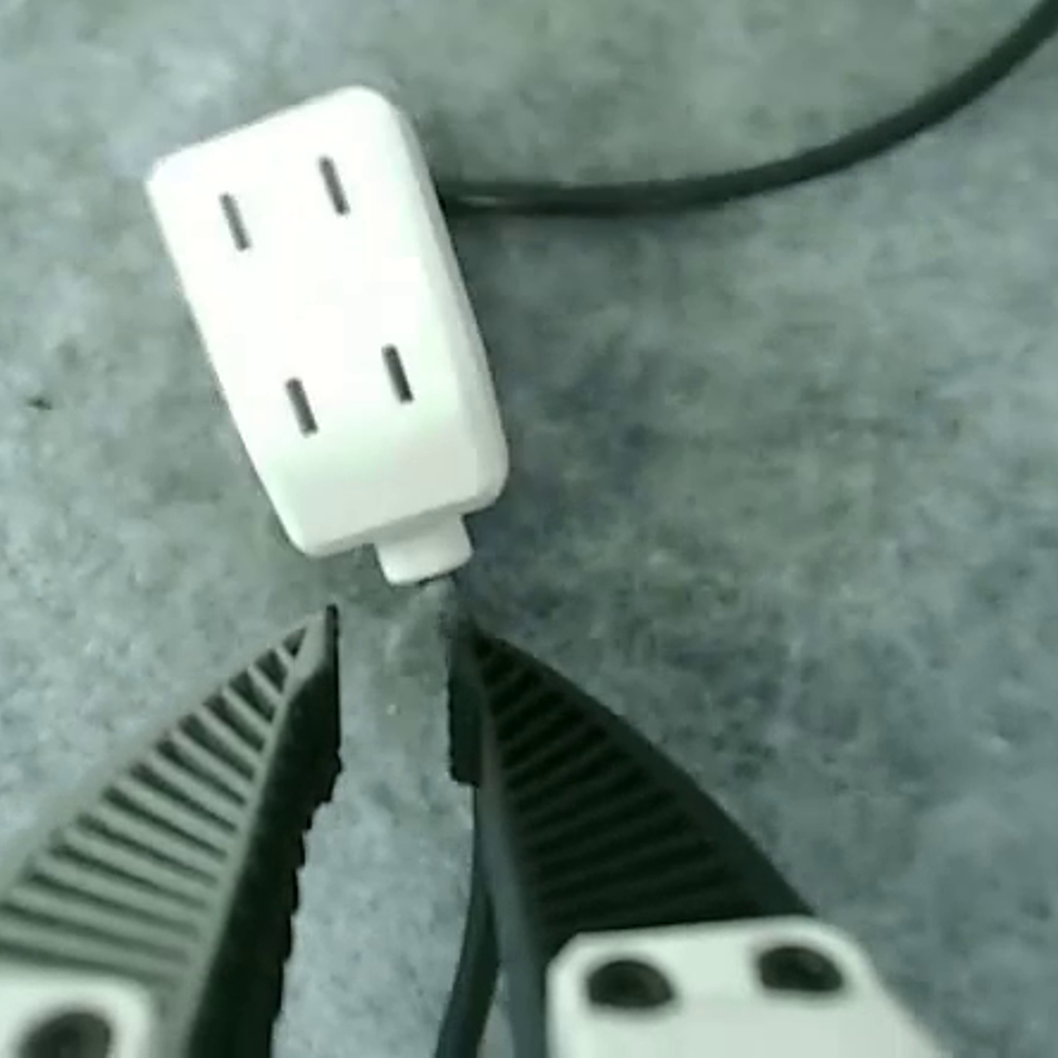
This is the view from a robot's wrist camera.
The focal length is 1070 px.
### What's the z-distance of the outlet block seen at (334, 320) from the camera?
0.123 m

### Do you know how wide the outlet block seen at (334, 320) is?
0.031 m

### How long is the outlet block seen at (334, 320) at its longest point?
0.058 m

